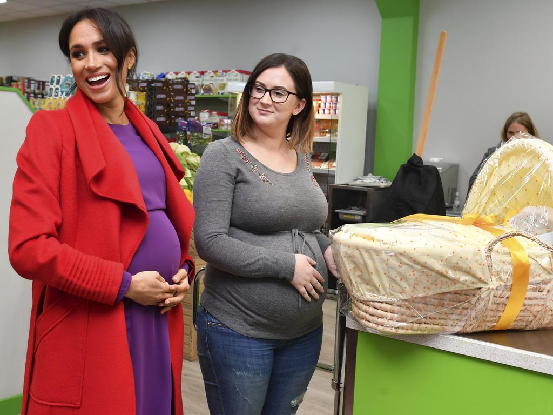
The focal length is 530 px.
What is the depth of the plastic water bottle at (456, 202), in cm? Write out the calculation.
Edges: (456, 190), (456, 212)
Actual size ≈ 22.1 cm
Apparent size = 212 - 190 = 22 px
Depth = focal length * actual size / apparent size = 530 * 22.1 / 22 = 532.4 cm
